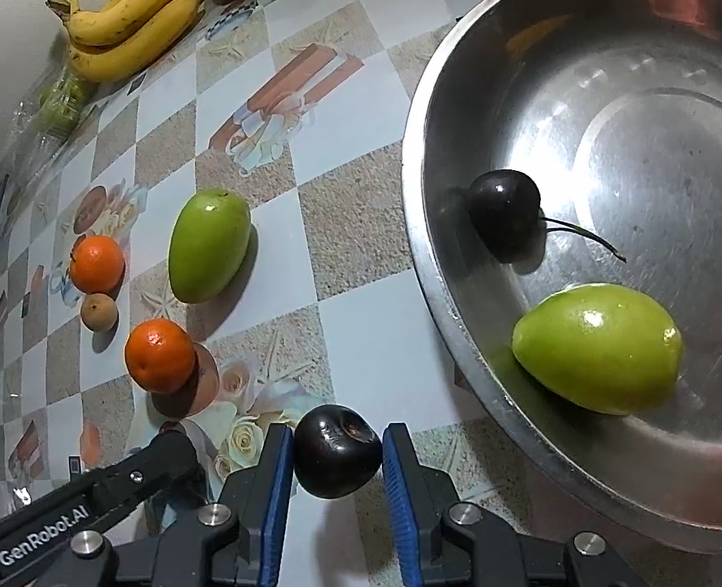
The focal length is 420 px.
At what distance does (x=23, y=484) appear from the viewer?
263 millimetres

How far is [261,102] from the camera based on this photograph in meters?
0.23

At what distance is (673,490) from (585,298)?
0.07 meters

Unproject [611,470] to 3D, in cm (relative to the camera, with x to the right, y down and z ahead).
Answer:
(7.3, 4.9, 9.7)

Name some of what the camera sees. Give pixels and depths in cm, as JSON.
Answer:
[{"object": "steel bowl", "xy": [423, 240], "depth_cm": 13.0}, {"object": "green fruit", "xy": [597, 348], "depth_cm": 9.7}, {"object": "stemmed cherry", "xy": [505, 207], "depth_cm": 13.6}]

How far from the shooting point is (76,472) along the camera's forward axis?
0.740 feet

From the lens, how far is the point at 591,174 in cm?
14.2

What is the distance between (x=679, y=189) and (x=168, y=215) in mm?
269

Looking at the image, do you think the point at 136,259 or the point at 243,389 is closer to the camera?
the point at 243,389

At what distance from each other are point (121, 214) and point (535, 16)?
0.29m

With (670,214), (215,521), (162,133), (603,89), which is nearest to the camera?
(215,521)

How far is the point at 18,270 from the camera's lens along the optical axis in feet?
1.15

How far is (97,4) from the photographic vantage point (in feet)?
1.00

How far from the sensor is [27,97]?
412 millimetres

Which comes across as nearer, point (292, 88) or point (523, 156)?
point (523, 156)

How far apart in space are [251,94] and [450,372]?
0.20 metres

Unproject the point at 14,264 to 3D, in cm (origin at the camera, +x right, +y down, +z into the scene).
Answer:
(-39.3, -4.3, 35.8)

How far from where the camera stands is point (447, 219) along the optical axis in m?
0.14
